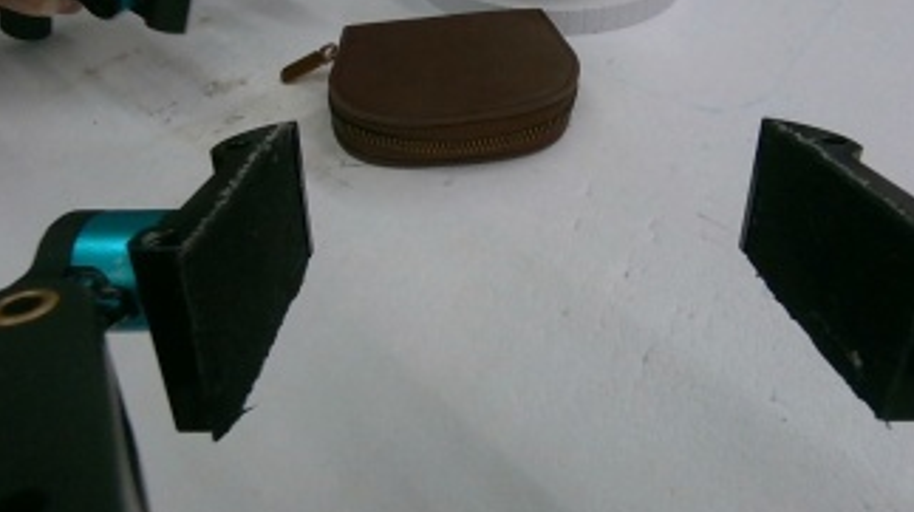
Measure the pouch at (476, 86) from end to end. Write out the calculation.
Physical size ≈ 10.1 cm
Opposite edges: (329, 101), (576, 77)
Size in pixels = √((576 − 329)² + (101 − 77)²) = 248 px
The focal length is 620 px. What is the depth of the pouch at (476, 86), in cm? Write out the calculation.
Depth = focal length × physical size / size in pixels = 620 × 10.1 / 248 = 25.2 cm
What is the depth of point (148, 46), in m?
0.332
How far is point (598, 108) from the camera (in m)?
0.284
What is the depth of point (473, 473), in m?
0.164
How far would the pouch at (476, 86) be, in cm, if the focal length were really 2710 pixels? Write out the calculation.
Depth = focal length × physical size / size in pixels = 2710 × 10.1 / 248 = 110.4 cm
